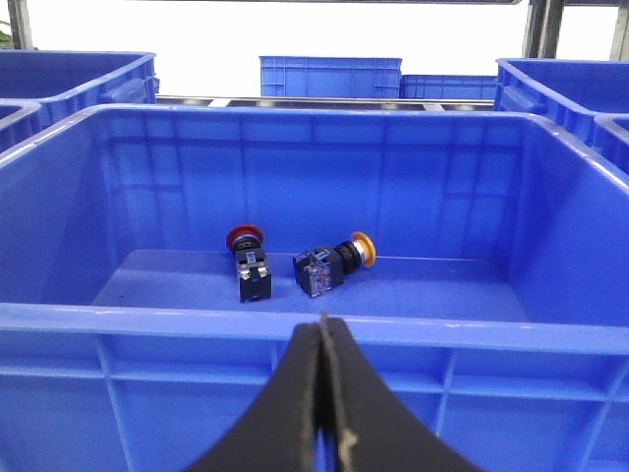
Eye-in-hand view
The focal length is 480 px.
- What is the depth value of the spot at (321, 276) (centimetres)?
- 46.5 centimetres
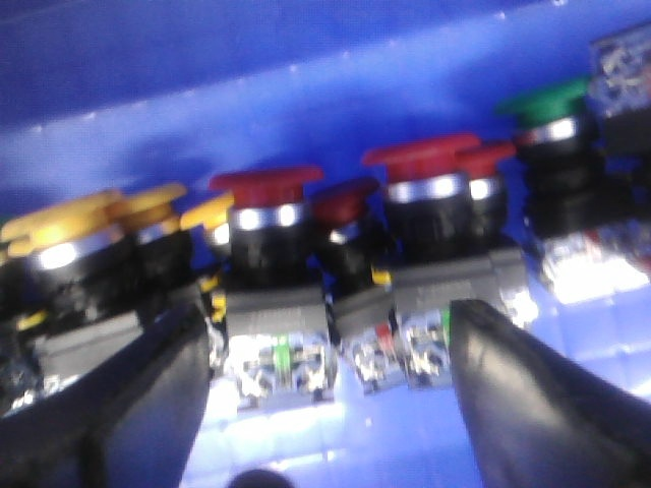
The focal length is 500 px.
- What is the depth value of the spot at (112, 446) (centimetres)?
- 7.1 centimetres
